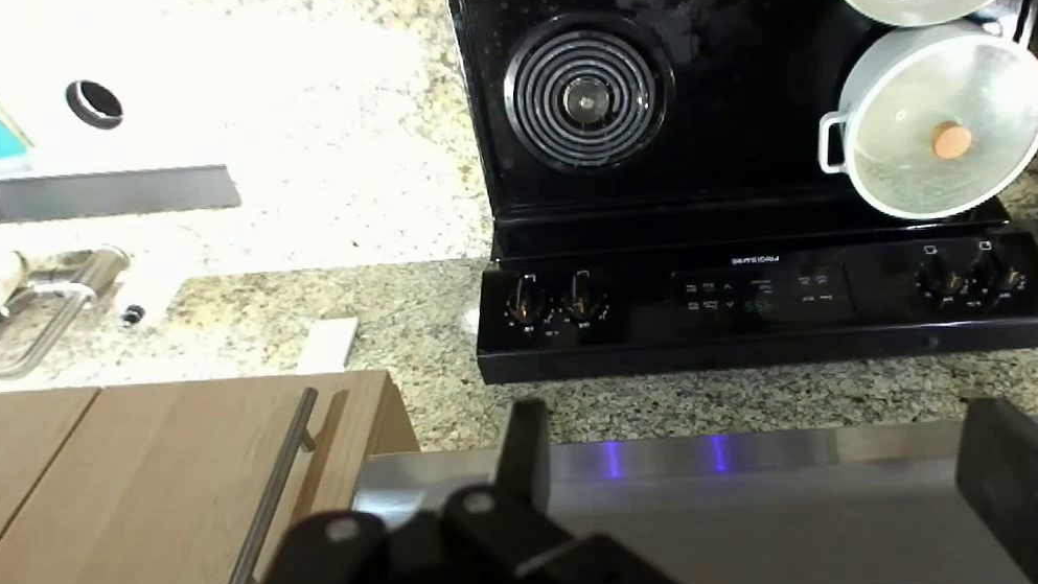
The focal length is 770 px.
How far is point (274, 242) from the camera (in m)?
1.234
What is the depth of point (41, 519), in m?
0.555
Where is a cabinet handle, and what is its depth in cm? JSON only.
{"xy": [268, 511], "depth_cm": 53.2}
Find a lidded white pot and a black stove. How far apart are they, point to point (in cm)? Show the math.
Lidded white pot: at (904, 156), depth ≈ 99.1 cm
Black stove: at (715, 114), depth ≈ 105.4 cm
Difference across the image ≈ 24.8 cm
Depth difference = 105.4 - 99.1 = 6.3 cm
Total distance = √(difference across the image² + depth difference²) = √(24.8² + 6.3²) = 25.6 cm
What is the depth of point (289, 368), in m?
1.091
